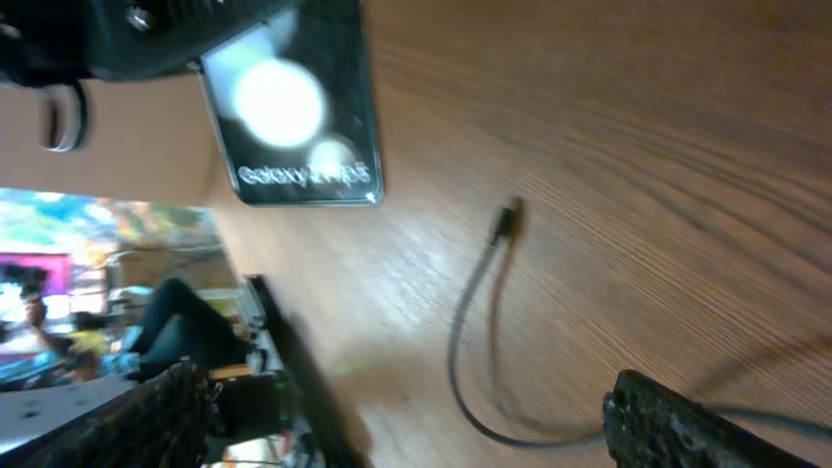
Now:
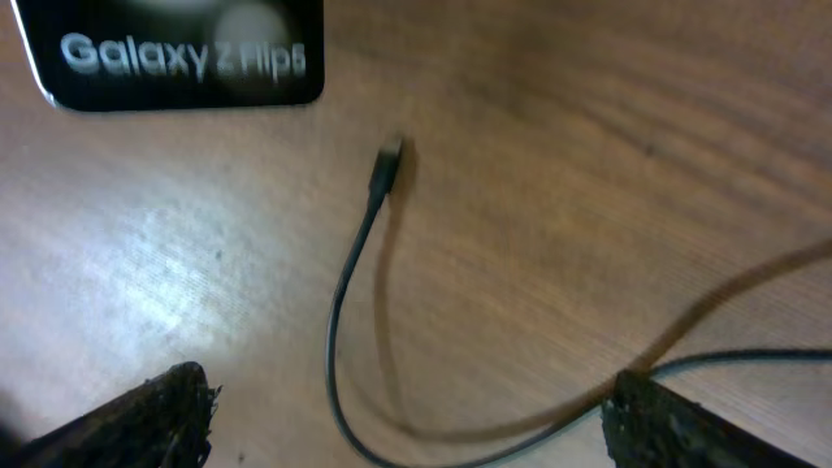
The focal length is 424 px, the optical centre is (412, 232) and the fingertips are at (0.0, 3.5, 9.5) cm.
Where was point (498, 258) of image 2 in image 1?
[572, 294]
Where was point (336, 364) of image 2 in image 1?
[461, 350]
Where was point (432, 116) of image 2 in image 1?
[539, 185]
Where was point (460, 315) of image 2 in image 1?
[543, 332]
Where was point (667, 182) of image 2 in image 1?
[711, 252]
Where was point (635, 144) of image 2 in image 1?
[686, 220]
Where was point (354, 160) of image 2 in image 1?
[490, 212]
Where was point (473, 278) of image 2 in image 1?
[554, 306]
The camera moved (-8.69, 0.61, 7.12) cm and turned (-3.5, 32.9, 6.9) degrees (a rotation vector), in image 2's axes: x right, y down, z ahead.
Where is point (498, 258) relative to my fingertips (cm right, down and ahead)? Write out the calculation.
Match in image 1: (572, 294)
Lens distortion: small
Without the rotation = (572, 294) rotated by (3.5, -32.9, -6.9) degrees = (325, 261)
Shift in x = 325 − 498 = -173 px
Pixels from centre = 325 − 412 = -87 px
Depth = (focal length × move right − pixels from centre × move ahead) / shift = (424 × (-8.69) − (-87) × 7.12) / (-173) = (-3684.56 − (-619.44)) / (-173) = -3065.12 / (-173) = 17.7 cm
Right of the camera = (x − centre x) × depth / focal length = (498 − 412) × 17.7 / 424 = 3.6 cm
Down from the camera = (y − centre y) × depth / focal length = (258 − 232) × 17.7 / 424 = 1.1 cm
From the fingertips = (right, down, depth) − fingertips = (3.6, 1.1, 17.7) − (0.0, 3.5, 9.5) = (3.6, -2.4, 8.2) cm
Between the fingers? no
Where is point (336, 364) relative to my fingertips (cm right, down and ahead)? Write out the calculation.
Match in image 1: (461, 350)
Lens distortion: small
Without the rotation = (461, 350) rotated by (3.5, -32.9, -6.9) degrees = (219, 340)
Shift in x = 219 − 336 = -117 px
Pixels from centre = 219 − 412 = -193 px
Depth = (focal length × move right − pixels from centre × move ahead) / shift = (424 × (-8.69) − (-193) × 7.12) / (-117) = (-3684.56 − (-1374.16)) / (-117) = -2310.4 / (-117) = 19.7 cm
Right of the camera = (x − centre x) × depth / focal length = (336 − 412) × 19.7 / 424 = -3.5 cm
Down from the camera = (y − centre y) × depth / focal length = (364 − 232) × 19.7 / 424 = 6.1 cm
From the fingertips = (right, down, depth) − fingertips = (-3.5, 6.1, 19.7) − (0.0, 3.5, 9.5) = (-3.5, 2.6, 10.2) cm
Between the fingers? no
